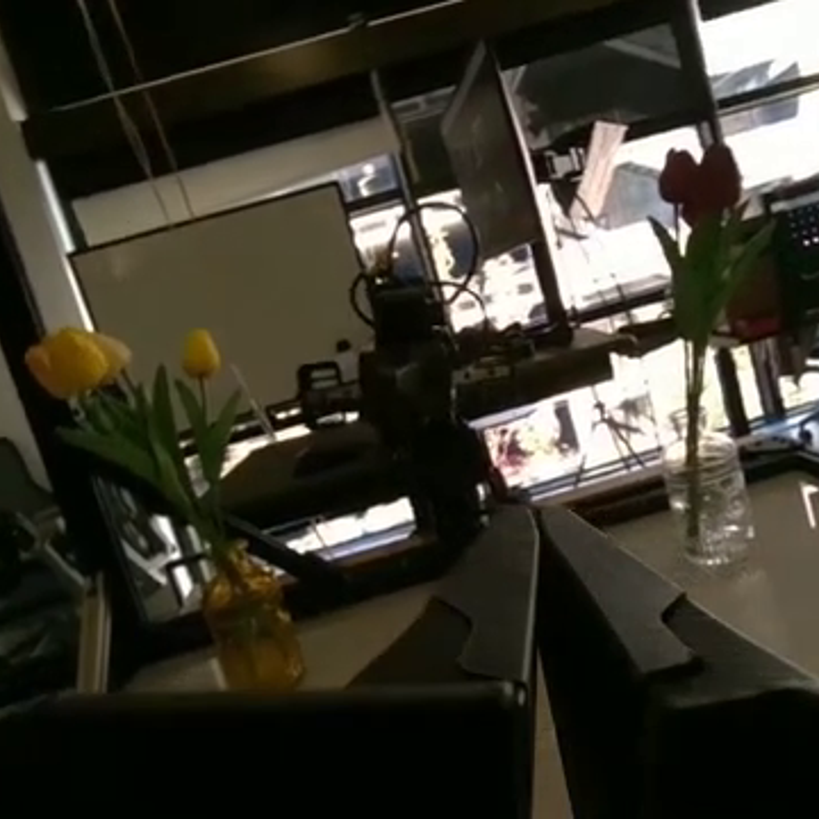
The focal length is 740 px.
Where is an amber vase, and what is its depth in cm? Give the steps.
Position in the image: (246, 617)
Endpoints: (211, 633), (284, 609)
Span in the image = sqrt((284 - 211)^2 + (633 - 609)^2) = 77 px
Actual span: about 6.0 cm
Distance = focal length * actual span / span in the image = 740 * 6.0 / 77 = 57.7 cm
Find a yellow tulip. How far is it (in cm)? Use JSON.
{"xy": [201, 353], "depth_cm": 67.6}
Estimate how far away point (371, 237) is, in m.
3.740
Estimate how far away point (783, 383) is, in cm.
340.1
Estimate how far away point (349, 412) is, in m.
0.629
